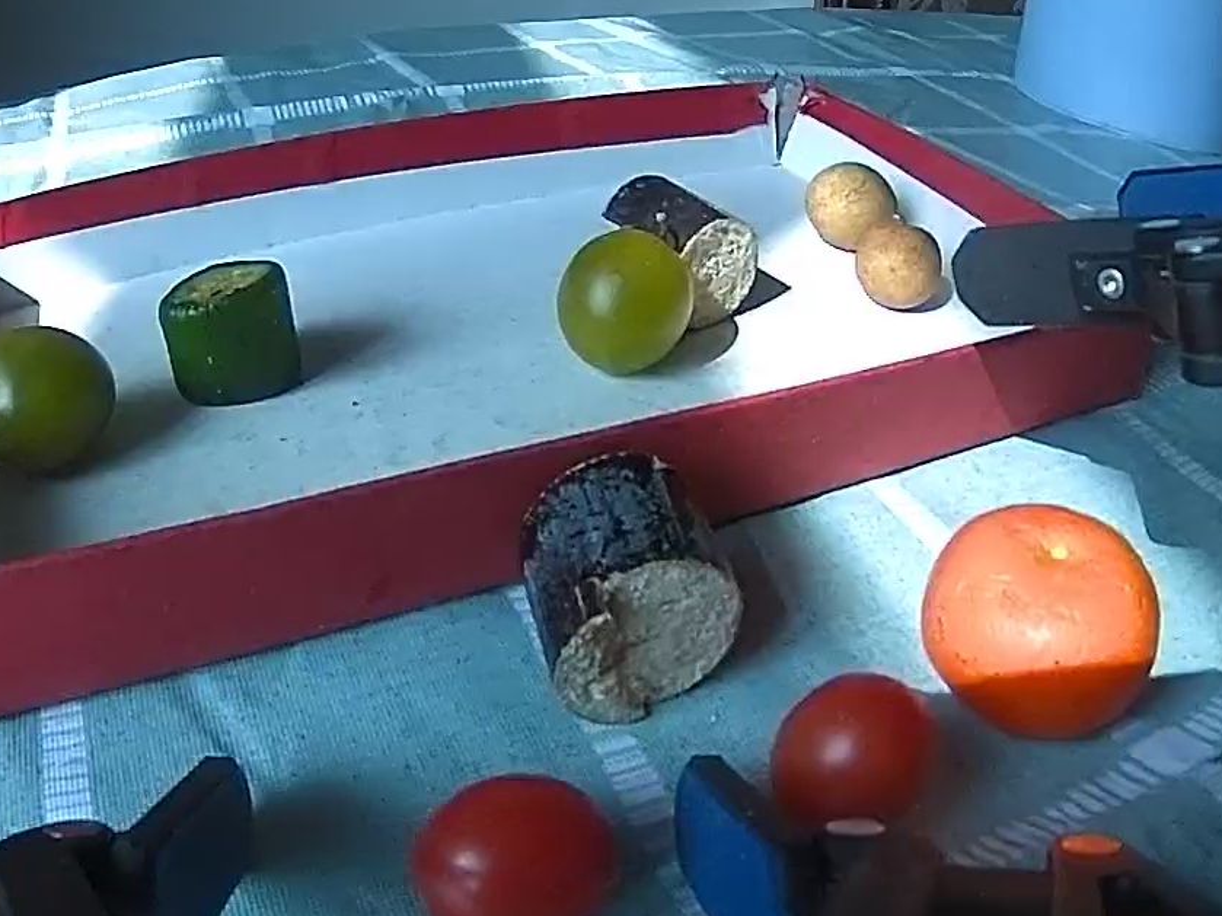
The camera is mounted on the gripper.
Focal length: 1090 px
[request] Suppose I mirror this picture across its horizontal axis. Would the green cylinder near (229, 332) then appear on the right or left?
[reply] Left
[request] If the image were wrongly displayed as its mirror image, which way would one look from the dark cut cylinder near (629, 599) to find the mandarin near (1037, 621), left or right?
[reply] Left
[request] Which side of the mandarin near (1037, 621), left or right from the camera's view, can a gripper come in from sideways with no risk of bumping the green cylinder near (229, 332)?
[reply] Right
[request] Where should a text box go to avoid covering the red tray near (277, 548), left or right?
[reply] Right
